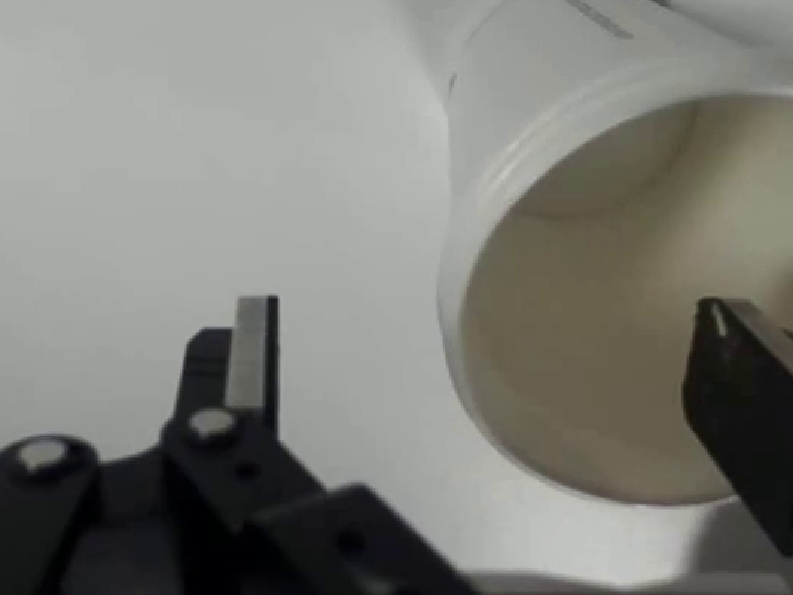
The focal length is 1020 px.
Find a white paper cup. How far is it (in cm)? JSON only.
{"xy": [680, 170], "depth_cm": 23.7}
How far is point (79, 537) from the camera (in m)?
0.106
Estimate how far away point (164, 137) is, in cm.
25.1
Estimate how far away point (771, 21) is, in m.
0.235
